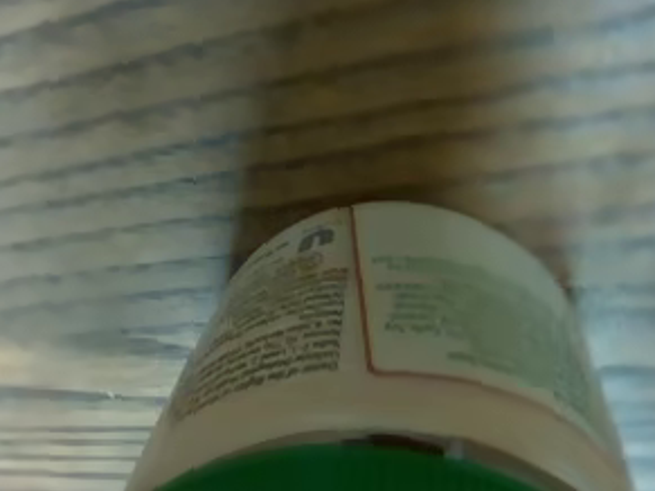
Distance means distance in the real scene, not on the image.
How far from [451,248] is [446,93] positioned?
0.026 meters

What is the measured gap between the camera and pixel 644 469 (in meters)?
0.144

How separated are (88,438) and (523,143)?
0.110 m

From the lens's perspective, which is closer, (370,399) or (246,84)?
(370,399)

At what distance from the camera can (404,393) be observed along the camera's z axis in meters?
0.079

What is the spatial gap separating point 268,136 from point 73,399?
0.245 feet

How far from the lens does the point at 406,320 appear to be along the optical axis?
0.090 metres

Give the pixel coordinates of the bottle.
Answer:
(383, 365)

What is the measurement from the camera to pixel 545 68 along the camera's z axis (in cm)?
11.2

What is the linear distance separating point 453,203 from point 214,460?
65 mm

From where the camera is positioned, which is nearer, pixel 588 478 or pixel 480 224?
pixel 588 478

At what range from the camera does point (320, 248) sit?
110 mm

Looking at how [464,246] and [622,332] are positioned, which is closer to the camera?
[464,246]

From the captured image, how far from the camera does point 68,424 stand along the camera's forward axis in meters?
0.158

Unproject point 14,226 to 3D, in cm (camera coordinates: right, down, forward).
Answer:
(-5.9, -0.4, 13.7)

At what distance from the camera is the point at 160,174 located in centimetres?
12.9

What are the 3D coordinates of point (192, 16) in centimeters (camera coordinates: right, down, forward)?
(-2.1, -3.6, 11.5)

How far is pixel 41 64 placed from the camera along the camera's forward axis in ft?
0.401
